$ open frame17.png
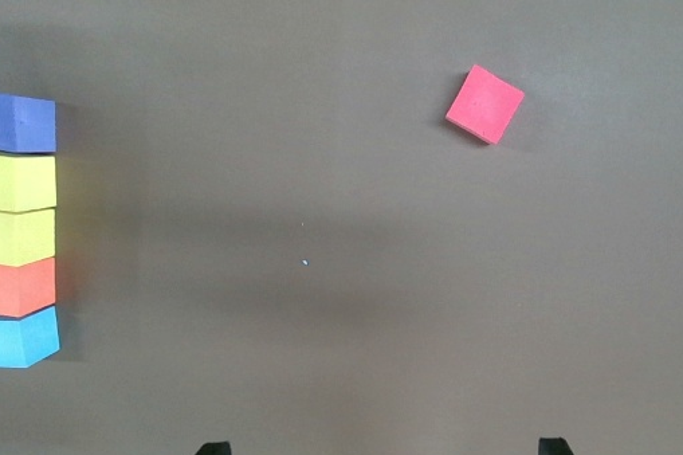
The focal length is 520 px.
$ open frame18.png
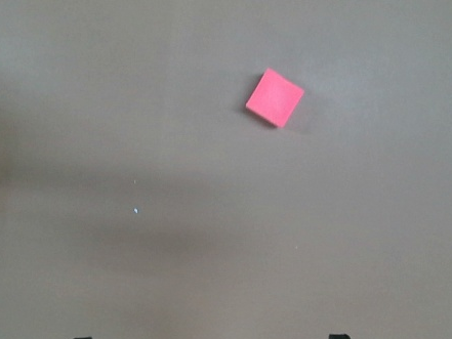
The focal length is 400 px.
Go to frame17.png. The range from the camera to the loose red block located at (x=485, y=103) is 54 centimetres.
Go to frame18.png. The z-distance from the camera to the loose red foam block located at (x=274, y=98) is 55 centimetres.
